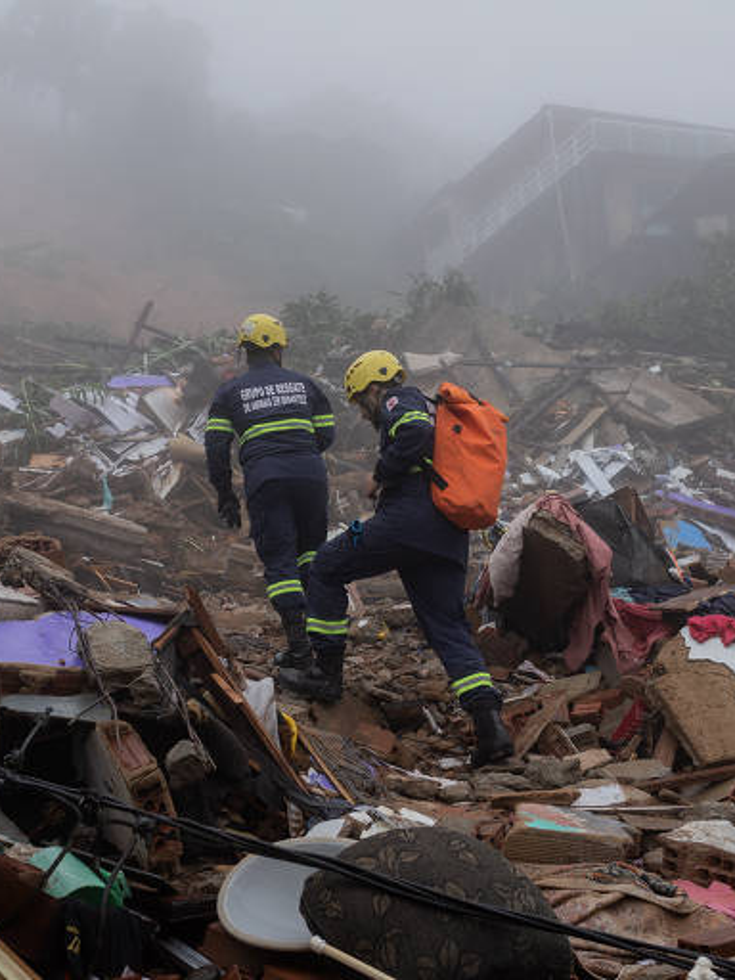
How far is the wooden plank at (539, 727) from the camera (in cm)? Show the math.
Endpoints: (515, 745), (568, 699)
Physical size ≈ 34.7 cm
Size in the image = √((568 - 515)² + (745 - 699)²) = 70 px
Focal length ≈ 990 px
Distance from the camera = focal length × physical size / size in the image = 990 × 34.7 / 70 = 490.8 cm
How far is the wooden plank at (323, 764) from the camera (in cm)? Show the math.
Endpoints: (297, 725), (355, 803)
Physical size ≈ 39.2 cm
Size in the image = √((355 - 297)² + (803 - 725)²) = 97 px
Distance from the camera = focal length × physical size / size in the image = 990 × 39.2 / 97 = 400.1 cm
